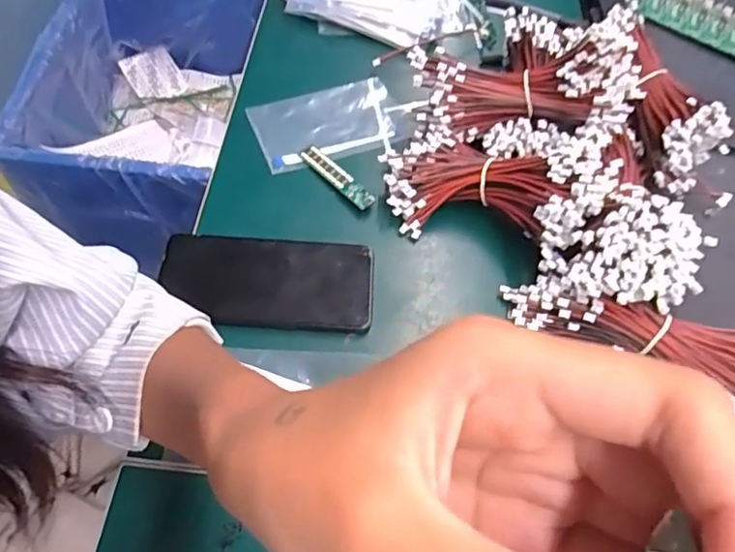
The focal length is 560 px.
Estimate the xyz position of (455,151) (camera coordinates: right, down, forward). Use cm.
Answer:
(7.1, -9.9, 44.5)

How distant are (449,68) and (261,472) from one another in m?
0.397

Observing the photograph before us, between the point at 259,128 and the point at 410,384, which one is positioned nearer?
the point at 410,384

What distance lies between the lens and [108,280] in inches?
10.63

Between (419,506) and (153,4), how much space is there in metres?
0.955

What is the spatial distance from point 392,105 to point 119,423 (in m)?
0.369

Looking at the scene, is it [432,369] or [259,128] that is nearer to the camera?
[432,369]

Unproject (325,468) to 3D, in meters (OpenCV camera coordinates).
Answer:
(-0.009, 0.039, 0.114)

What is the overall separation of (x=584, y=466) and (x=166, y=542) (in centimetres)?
29.3

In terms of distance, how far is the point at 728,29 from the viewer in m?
0.578

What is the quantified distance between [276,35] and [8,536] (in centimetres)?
48.6

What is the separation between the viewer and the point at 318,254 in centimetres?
42.2

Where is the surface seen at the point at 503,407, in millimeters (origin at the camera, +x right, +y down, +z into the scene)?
(27, 26, 112)

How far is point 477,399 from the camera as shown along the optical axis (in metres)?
0.113

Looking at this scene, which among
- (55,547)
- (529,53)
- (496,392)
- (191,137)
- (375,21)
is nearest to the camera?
(496,392)

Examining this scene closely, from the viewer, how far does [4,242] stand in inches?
9.27

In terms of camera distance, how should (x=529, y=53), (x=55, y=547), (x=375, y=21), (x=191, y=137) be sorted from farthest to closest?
(x=191, y=137) > (x=375, y=21) > (x=529, y=53) > (x=55, y=547)

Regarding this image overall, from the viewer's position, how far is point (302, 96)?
1.671 feet

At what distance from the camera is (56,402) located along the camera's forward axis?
284mm

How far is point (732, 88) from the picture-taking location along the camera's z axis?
0.542 m

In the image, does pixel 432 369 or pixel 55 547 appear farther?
pixel 55 547

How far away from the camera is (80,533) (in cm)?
40.7

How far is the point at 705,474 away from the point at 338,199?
391 mm
